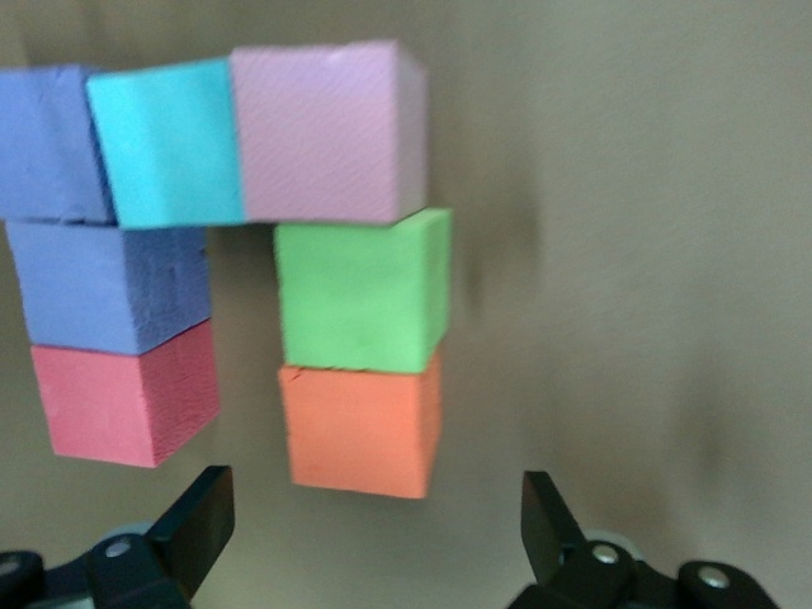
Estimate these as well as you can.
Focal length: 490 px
Required end-effector translation to the partial digit at (170, 159)?
Answer:
left: 8.2 cm; up: 11.8 cm; forward: 3.5 cm
how to center the jaws on the end orange block at (362, 425)? left or right, up or down, how much
Answer:
left: 1.0 cm; up: 0.9 cm
Camera-to-end orange block at (362, 425) range?
Answer:
20.9 cm
